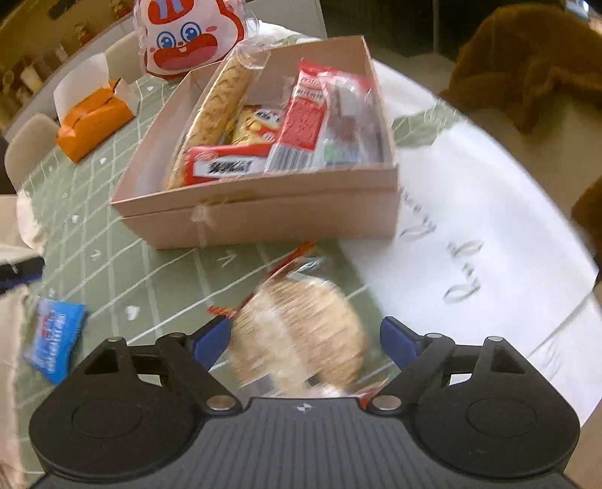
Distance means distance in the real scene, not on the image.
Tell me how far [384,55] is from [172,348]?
2.328 meters

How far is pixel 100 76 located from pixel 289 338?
51.7 cm

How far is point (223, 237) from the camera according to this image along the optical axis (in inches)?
7.67

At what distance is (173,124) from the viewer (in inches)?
9.30

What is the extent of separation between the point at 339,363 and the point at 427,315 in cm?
6.2

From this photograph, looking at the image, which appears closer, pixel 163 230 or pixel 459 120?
pixel 163 230

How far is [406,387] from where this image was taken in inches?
2.40

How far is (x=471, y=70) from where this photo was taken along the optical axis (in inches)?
15.50

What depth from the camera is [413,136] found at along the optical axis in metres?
0.216

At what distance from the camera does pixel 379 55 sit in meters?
1.690

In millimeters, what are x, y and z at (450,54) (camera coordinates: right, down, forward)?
(1116, -1522, 1518)

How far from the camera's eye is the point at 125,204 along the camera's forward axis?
165mm

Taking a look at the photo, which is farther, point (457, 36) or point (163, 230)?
point (457, 36)

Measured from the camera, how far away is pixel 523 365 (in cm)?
6.2

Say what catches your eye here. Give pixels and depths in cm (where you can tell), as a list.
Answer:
- long breadstick pack [218,102]: 19.8 cm
- round cracker pack [301,331]: 14.6 cm
- brown furry throw [527,56]
- blue packet [53,339]
- open cardboard box [263,214]: 16.7 cm

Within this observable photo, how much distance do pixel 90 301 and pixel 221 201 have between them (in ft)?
0.632

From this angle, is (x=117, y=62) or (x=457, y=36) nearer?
(x=117, y=62)

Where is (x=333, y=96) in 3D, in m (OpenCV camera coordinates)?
(0.022, -0.117, 0.184)
